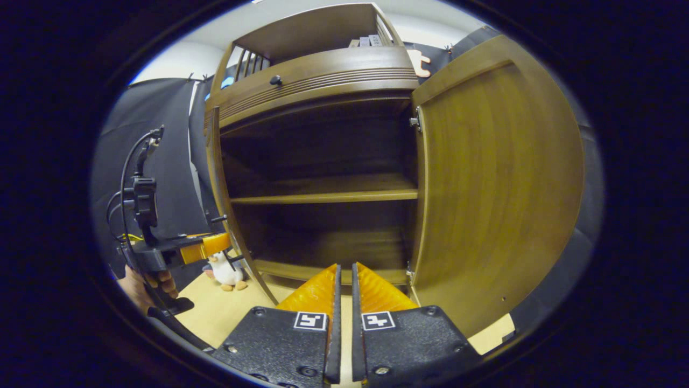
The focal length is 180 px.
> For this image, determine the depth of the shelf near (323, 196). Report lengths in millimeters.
The camera is 361 mm from the shelf near (323, 196).
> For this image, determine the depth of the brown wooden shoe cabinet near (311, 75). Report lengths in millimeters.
The camera is 262 mm from the brown wooden shoe cabinet near (311, 75).
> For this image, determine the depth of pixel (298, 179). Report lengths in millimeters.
The camera is 619 mm from pixel (298, 179).
